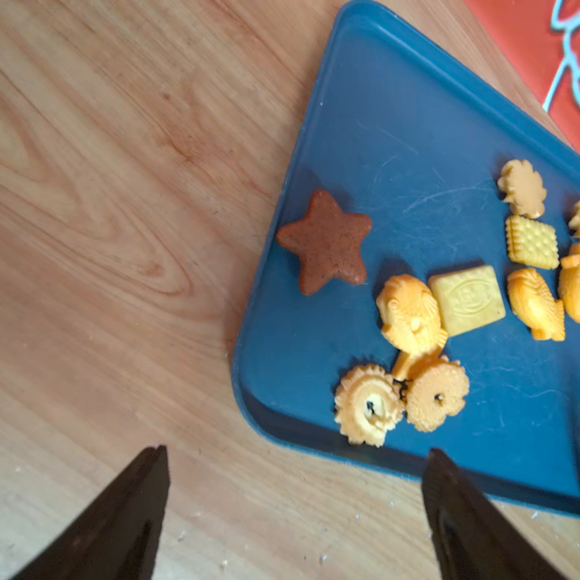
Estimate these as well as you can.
As the camera sees it, on which side, right or left, is the star free to be touched without a sideways swipe also catching the cookies?
left
Which direction, right or left as seen in the image, should the star be nudged to get it farther from the cookies?
left
Should a rope on the tray at pixel (x=405, y=126) be pulled rightwards to centre it in the frame?
no
